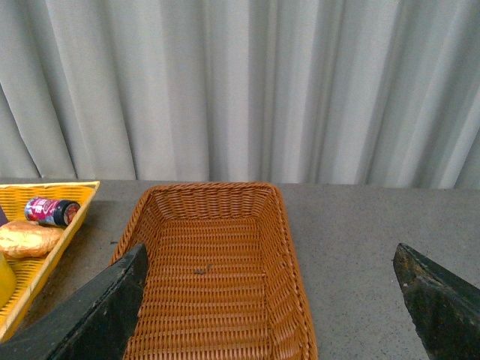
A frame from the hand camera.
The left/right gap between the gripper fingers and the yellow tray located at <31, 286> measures 11 inches left.
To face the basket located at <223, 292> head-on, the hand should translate 1 inch left and 11 inches down.
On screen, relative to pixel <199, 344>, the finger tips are higher.
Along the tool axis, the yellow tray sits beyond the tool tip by 7 inches.
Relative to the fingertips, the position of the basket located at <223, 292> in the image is lower.
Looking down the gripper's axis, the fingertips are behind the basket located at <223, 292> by 8 inches.
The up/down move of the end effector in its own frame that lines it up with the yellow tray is 9 inches down.
